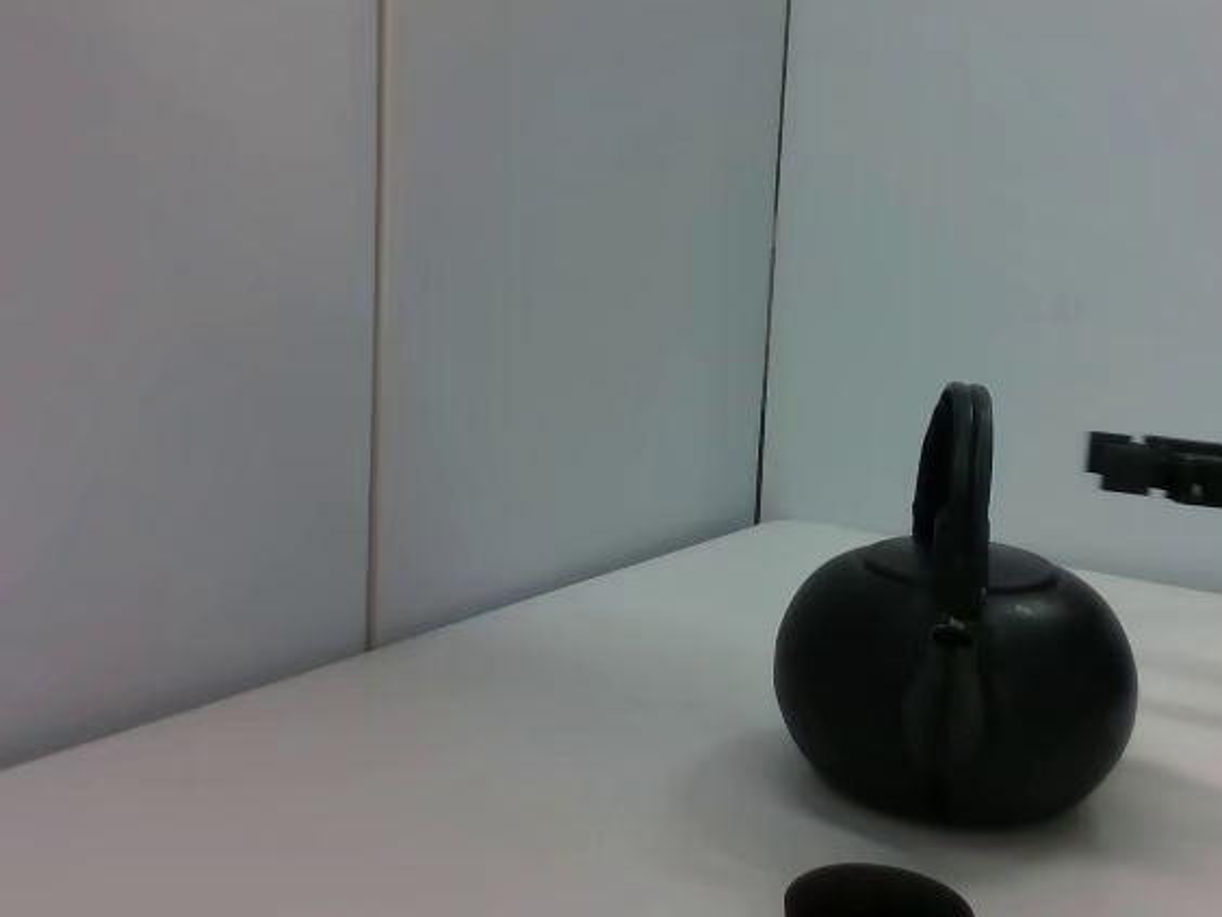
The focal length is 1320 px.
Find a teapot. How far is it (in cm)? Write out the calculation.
Location: (956, 692)
Endpoints: (786, 725), (1061, 567)
Apparent size = √((1061 − 786)² + (725 − 567)²) = 317 px
Actual size ≈ 11.7 cm
Depth = focal length × actual size ÷ apparent size = 1320 × 11.7 ÷ 317 = 48.7 cm
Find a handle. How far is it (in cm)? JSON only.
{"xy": [952, 473], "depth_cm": 45.8}
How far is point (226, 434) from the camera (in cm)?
56.2
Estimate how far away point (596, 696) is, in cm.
59.9
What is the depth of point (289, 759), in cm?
51.6
